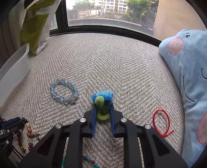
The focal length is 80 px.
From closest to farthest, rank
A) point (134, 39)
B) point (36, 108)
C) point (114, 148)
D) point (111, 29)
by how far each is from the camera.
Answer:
point (114, 148)
point (36, 108)
point (134, 39)
point (111, 29)

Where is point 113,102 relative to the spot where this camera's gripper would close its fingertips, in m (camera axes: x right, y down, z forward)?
(0.019, -0.006, 0.007)

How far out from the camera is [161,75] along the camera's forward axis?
185 mm

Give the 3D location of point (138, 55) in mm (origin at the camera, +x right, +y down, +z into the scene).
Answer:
(117, -99, 229)

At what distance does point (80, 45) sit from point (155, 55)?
29.0 cm

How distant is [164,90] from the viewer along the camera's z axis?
15.4 cm

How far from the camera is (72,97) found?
13.9 cm

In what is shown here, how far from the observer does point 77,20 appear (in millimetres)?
341

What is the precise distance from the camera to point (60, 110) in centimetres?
12.3

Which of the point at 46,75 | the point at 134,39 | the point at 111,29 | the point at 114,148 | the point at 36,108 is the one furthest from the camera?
the point at 111,29

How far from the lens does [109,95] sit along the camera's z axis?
109 millimetres

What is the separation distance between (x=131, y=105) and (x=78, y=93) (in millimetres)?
100

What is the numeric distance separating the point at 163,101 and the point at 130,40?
0.298 m

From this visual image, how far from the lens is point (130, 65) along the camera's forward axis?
0.643 feet

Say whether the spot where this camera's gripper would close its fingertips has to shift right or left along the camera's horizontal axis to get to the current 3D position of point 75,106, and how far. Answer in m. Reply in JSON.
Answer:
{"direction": "left", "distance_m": 0.048}

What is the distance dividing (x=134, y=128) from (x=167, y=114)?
4.38 inches

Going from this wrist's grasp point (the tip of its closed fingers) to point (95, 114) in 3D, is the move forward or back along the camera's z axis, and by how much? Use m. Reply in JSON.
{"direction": "back", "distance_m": 0.036}

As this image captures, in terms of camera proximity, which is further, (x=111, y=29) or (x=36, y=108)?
(x=111, y=29)

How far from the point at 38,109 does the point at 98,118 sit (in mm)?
127

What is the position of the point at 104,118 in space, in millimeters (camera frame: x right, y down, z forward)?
(3, 50, 114)

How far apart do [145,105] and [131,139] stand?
0.338ft

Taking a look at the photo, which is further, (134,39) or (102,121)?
(134,39)

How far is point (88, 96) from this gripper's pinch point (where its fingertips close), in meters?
0.035

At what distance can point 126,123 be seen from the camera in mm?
72

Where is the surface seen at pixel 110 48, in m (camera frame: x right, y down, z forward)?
(0.025, -0.127, 0.244)

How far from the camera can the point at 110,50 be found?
235 millimetres
